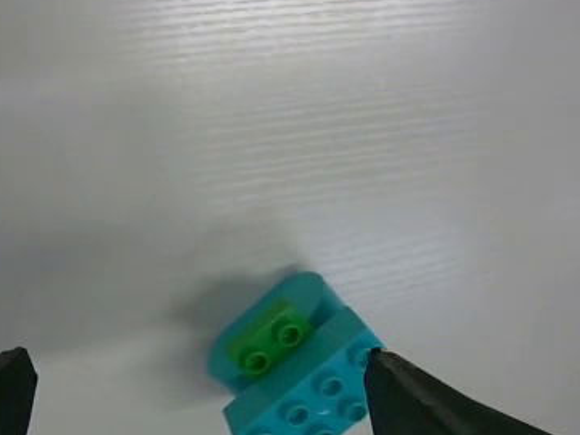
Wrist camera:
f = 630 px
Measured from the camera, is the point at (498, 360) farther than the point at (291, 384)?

Yes

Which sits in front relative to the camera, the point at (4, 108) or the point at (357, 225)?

The point at (4, 108)

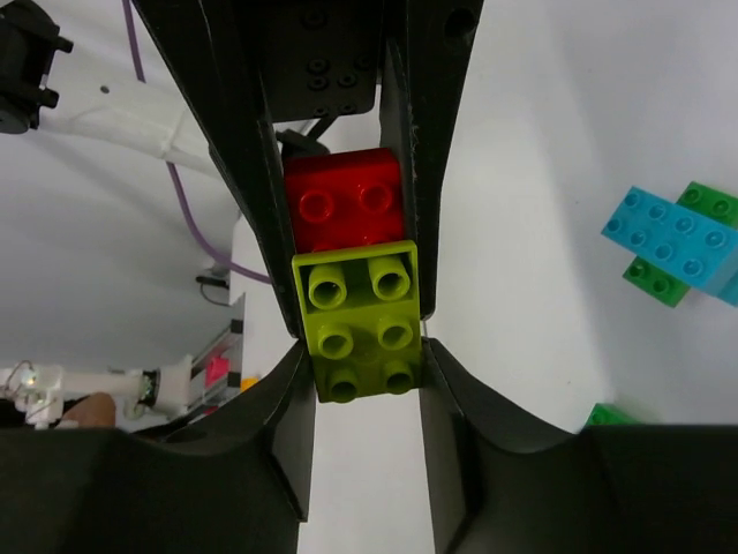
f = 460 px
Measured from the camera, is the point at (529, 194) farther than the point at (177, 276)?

No

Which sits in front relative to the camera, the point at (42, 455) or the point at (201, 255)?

The point at (42, 455)

